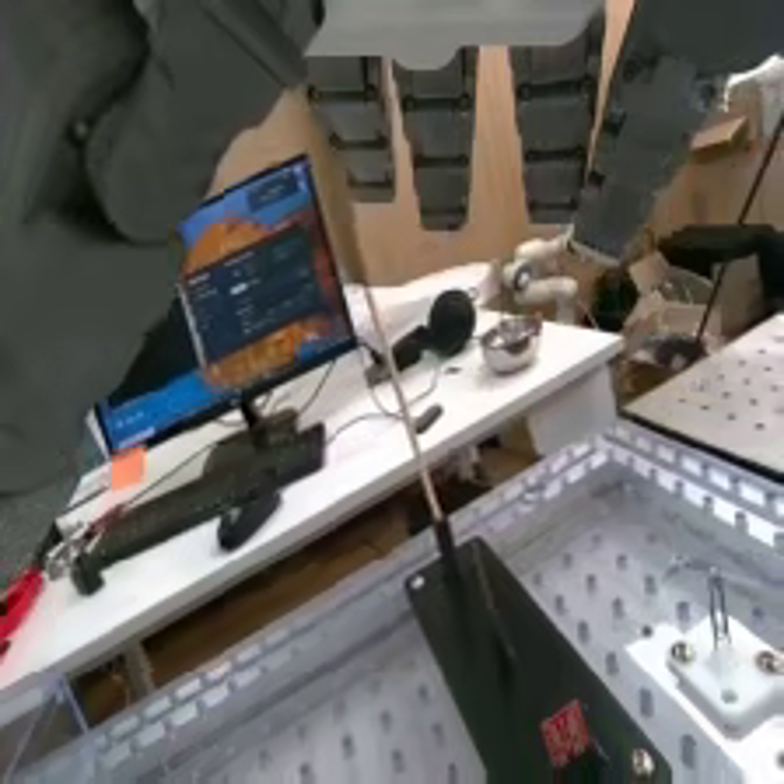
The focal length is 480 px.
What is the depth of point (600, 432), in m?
0.459
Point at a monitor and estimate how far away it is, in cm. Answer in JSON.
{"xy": [260, 302], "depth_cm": 100.3}
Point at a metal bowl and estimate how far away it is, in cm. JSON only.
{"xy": [509, 348], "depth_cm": 84.0}
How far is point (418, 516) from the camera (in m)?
1.129
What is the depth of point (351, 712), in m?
0.302
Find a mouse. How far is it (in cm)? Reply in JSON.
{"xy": [239, 526], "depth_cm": 69.5}
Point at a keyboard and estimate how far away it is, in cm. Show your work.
Pixel: (145, 526)
Endpoints: (97, 546), (323, 443)
Size in pixels = sqrt((323 - 97)^2 + (546 - 443)^2) = 248 px
Physical size ≈ 42.7 cm
Depth = focal length * physical size / size in pixels = 480 * 42.7 / 248 = 82.6 cm
